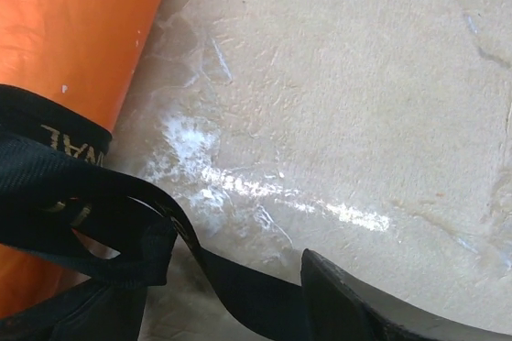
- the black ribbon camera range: 8.7 cm
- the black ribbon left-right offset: 5.0 cm left
